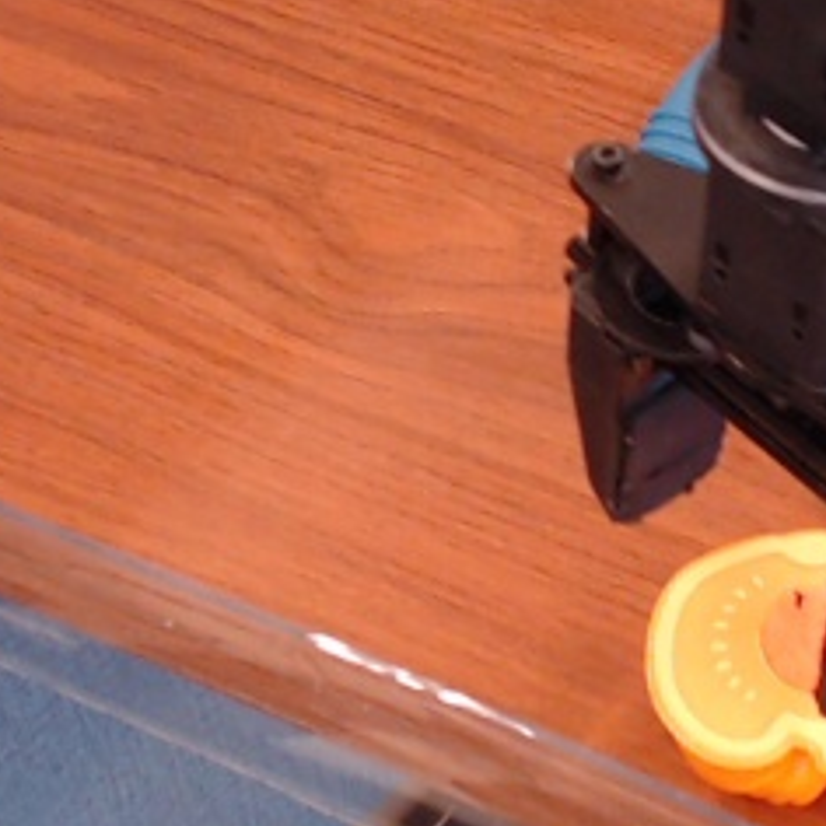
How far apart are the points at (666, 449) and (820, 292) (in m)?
0.09
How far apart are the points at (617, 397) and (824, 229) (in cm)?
7.4
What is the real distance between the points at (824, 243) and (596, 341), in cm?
6.8
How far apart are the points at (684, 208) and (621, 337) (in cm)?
2.4
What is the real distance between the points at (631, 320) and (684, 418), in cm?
3.2
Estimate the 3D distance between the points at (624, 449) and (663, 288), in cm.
3.2
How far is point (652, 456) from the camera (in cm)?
37.5
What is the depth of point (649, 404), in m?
0.36
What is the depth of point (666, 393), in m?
0.37
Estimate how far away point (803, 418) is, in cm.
33.7
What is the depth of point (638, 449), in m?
0.37
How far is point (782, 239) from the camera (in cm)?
30.1
